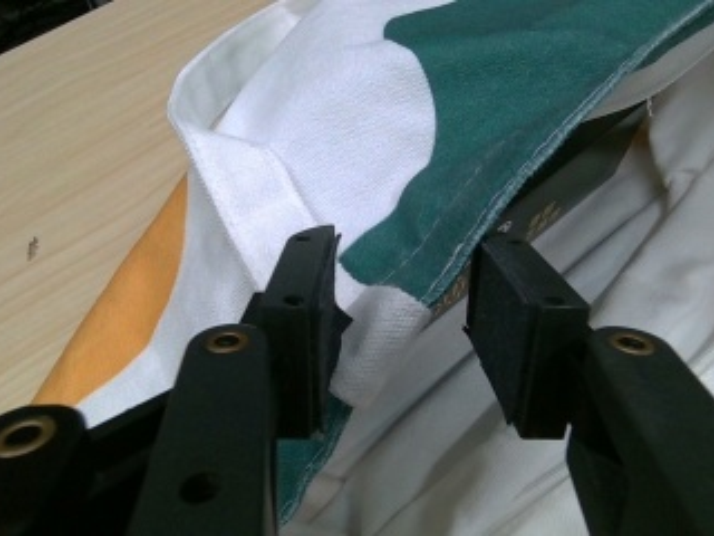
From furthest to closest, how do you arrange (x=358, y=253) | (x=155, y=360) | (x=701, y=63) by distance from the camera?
(x=701, y=63)
(x=155, y=360)
(x=358, y=253)

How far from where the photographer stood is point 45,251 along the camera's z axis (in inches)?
10.59

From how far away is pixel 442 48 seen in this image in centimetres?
14.5

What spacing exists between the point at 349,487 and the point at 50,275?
0.197 metres

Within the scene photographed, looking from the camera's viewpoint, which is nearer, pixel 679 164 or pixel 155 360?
pixel 155 360

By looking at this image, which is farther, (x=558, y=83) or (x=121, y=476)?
(x=558, y=83)

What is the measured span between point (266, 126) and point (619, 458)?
0.140 meters

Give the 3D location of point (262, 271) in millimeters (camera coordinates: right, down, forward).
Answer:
(-20, 1, 105)

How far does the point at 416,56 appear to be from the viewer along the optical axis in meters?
0.148

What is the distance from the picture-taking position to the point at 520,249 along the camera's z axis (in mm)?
98

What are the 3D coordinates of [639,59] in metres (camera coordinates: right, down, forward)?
(0.062, -0.046, 0.103)

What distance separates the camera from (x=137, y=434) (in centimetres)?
6.8

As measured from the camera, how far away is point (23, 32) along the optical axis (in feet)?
5.593

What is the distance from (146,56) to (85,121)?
0.070m

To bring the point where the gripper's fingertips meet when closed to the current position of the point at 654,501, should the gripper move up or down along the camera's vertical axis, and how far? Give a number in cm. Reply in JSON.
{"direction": "down", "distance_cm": 2.3}

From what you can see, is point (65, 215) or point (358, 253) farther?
point (65, 215)

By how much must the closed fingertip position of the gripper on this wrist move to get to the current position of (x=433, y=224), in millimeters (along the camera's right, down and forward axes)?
(4, -12, -3)

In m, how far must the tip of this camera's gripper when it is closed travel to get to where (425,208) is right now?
0.017

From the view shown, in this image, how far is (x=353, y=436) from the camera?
0.614 feet

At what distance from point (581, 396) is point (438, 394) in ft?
0.344

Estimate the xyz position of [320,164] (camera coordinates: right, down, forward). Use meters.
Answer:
(-0.011, -0.030, 0.140)

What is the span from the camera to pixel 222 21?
14.50 inches

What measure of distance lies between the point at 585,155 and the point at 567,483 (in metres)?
0.118

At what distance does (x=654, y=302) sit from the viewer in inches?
6.53

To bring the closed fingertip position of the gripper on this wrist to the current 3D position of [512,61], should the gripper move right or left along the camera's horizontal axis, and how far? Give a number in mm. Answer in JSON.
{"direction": "right", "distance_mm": 30}

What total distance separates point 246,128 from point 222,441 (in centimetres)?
13.4

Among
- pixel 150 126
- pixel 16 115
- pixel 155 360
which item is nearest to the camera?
pixel 155 360
